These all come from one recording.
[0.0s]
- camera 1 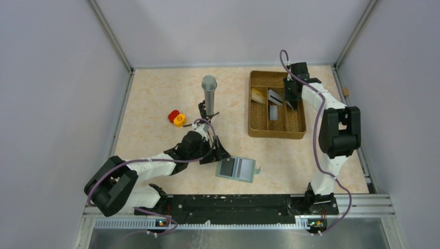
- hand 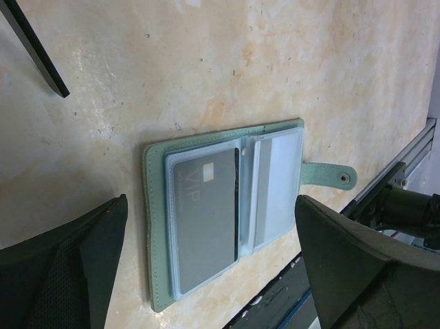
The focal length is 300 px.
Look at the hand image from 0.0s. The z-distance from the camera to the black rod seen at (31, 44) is 0.093 metres.
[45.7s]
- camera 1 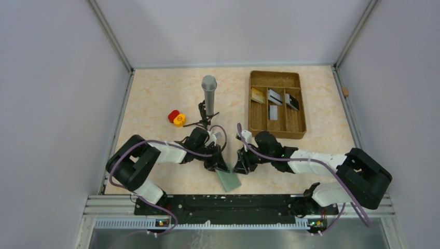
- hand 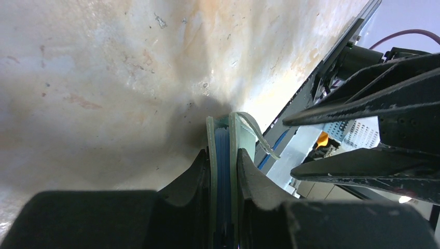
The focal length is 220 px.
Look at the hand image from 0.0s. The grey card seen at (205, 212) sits 0.185 metres from the camera.
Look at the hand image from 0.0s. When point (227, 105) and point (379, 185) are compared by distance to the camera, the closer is point (227, 105).
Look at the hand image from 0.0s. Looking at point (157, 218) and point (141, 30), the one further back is point (157, 218).
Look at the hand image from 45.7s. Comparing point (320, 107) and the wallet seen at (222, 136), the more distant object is point (320, 107).
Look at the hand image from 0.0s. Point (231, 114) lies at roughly 0.196 metres from the camera.
